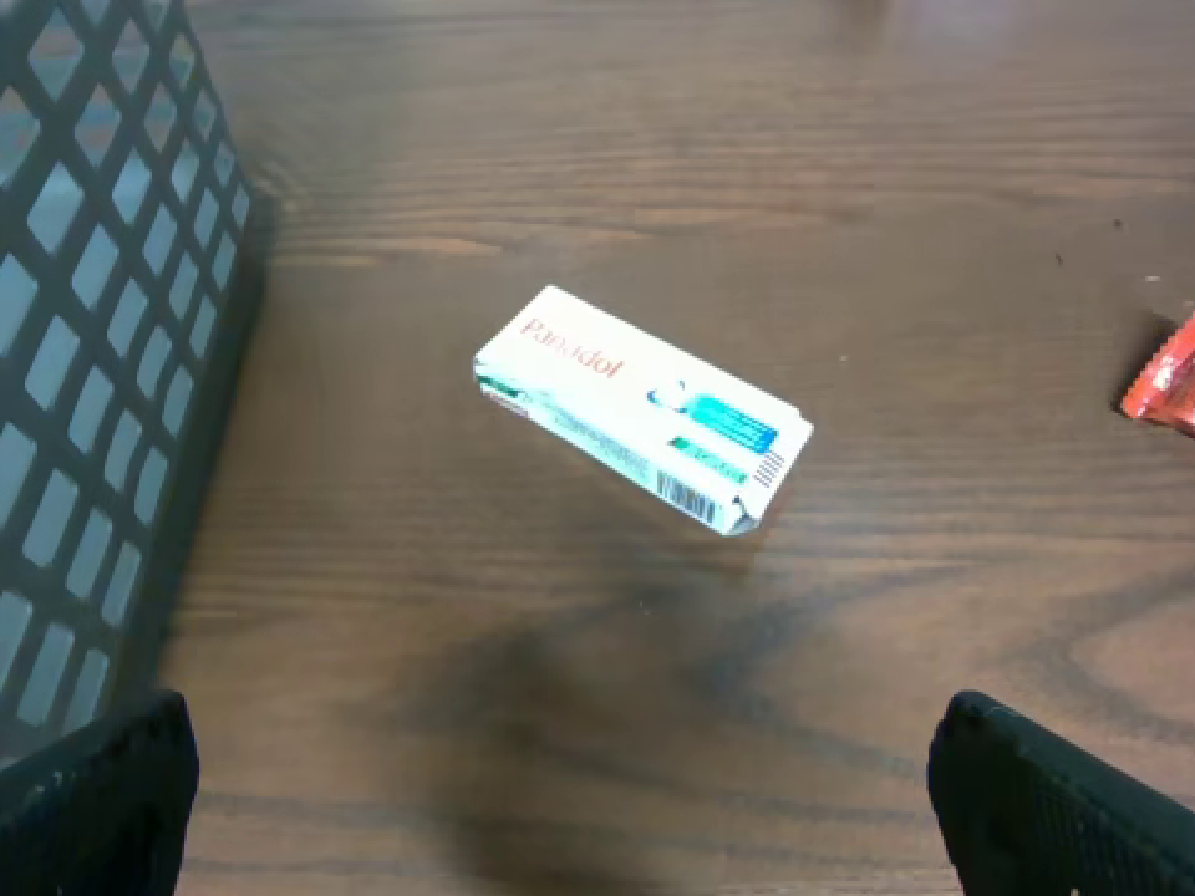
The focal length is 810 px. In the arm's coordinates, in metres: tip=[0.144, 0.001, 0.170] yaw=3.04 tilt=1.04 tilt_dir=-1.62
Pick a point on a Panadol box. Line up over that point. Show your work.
Panadol box: at (663, 419)
Going straight down, the gripper lands at: (608, 884)
Error right in the image ≈ 0.025 m
Error up in the image ≈ 0.152 m
Image right, in the arm's axes = (cos(yaw), sin(yaw)) = (cos(3.04), sin(3.04)) = (-0.995, 0.101)
Image up, in the arm's axes = (-sin(yaw), cos(yaw)) = (-0.101, -0.995)
Move = error right × image right + error up × image up = 0.025 × (-0.995, 0.101) + 0.152 × (-0.101, -0.995) = (-0.040, -0.149) m
Goal = tip + move = (0.144, 0.001) + (-0.040, -0.149) = (0.104, -0.148) m
Distance to move = √((-0.040)² + (-0.149)²) = 0.154 m
Lined up before the move (within 0.02 m)? 0.154 ≥ 0.02, so no
